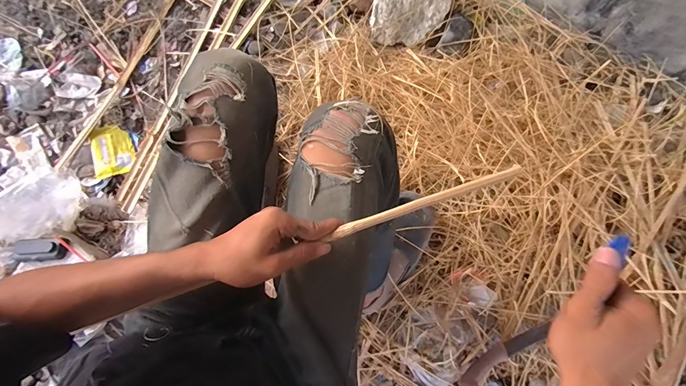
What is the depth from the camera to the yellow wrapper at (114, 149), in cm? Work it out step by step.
Edge pixels: (109, 125), (109, 177)
Real span across the line of sight ≈ 14.1 cm
Apparent span = 177 − 125 = 52 px
Focal length ≈ 320 px
Depth = focal length × real span / apparent span = 320 × 14.1 / 52 = 86.8 cm
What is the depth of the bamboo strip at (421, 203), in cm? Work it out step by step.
Edge pixels: (323, 238), (521, 167)
Real span across the line of sight ≈ 22.9 cm
Apparent span = √((521 − 323)² + (238 − 167)²) = 210 px
Depth = focal length × real span / apparent span = 320 × 22.9 / 210 = 34.9 cm
